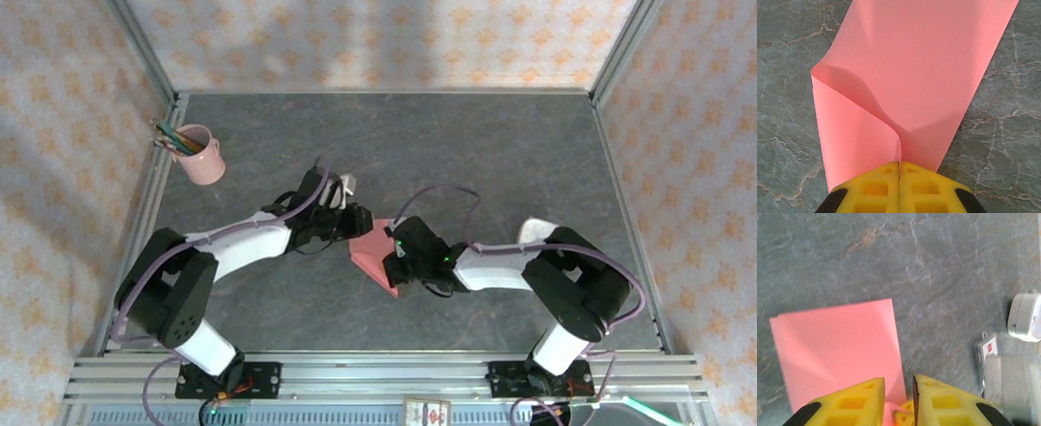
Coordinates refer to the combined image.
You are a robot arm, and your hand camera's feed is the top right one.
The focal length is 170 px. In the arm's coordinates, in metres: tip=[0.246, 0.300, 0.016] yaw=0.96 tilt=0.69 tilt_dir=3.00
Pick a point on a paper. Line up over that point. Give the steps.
Paper: at (925, 66)
Going straight down, the gripper lands at: (902, 169)
Error right in the image ≈ 0.014 m
Error up in the image ≈ 0.056 m
Image right, in the arm's axes = (cos(yaw), sin(yaw)) = (cos(0.96), sin(0.96)) = (0.574, 0.819)
Image up, in the arm's axes = (-sin(yaw), cos(yaw)) = (-0.819, 0.574)
Move = error right · image right + error up · image up = 0.014 · (0.574, 0.819) + 0.056 · (-0.819, 0.574) = (-0.038, 0.044) m
Goal = tip + move = (0.246, 0.300) + (-0.038, 0.044) = (0.208, 0.344) m
Distance to move = √((-0.038)² + 0.044²) = 0.058 m
Lined up before the move (within 0.02 m)? 0.058 ≥ 0.02, so no
